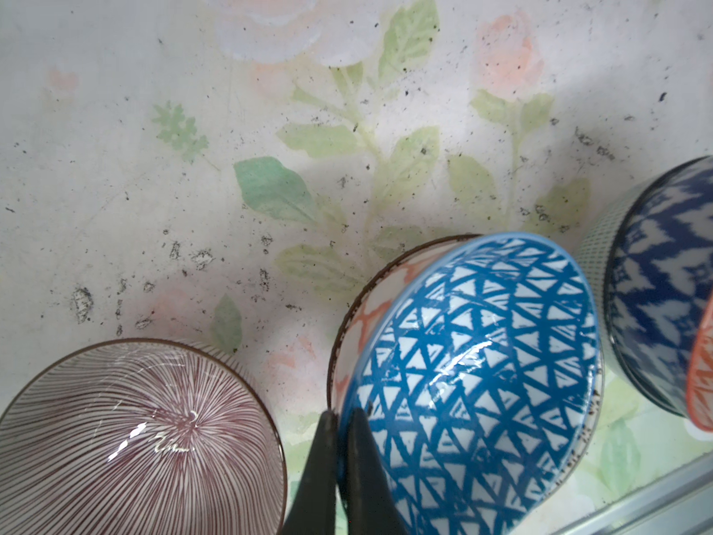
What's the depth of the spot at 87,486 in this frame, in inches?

Roughly 5.5 in.

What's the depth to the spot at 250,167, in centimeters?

Roughly 16.9 cm.

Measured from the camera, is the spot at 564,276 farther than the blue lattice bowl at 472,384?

No.

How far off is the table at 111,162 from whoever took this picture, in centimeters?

Roughly 16.0 cm.

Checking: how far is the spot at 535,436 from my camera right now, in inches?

Roughly 5.8 in.

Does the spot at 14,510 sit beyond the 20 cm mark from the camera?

No.

